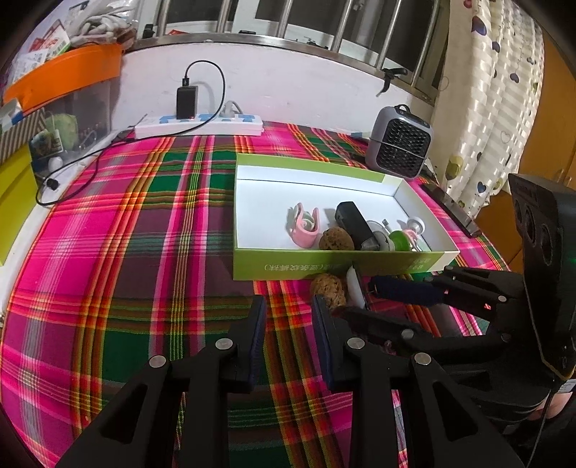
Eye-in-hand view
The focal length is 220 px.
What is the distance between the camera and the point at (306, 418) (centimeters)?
Somewhere near 10.3 centimeters.
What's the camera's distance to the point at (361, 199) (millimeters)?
Looks like 285 millimeters.
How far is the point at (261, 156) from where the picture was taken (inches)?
Somewhere near 9.5 inches.
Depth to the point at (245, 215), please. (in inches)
8.4 inches, roughly.
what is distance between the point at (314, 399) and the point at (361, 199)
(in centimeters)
It's about 24.8 centimeters.
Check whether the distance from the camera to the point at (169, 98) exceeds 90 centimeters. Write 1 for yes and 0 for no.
0
